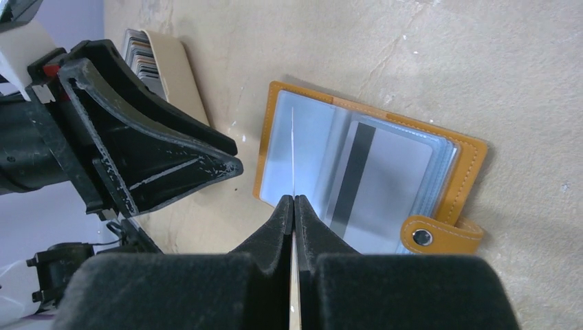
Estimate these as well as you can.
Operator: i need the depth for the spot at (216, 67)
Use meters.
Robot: Close to 0.313 meters.
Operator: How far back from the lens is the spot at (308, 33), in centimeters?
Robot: Close to 22.4 centimeters.
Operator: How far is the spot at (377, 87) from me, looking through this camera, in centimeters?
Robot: Its depth is about 18.9 centimeters.
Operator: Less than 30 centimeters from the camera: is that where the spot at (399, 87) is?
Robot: Yes
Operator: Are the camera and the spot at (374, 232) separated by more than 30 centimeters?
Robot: No
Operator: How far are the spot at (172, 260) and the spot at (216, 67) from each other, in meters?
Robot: Just about 0.311 meters.
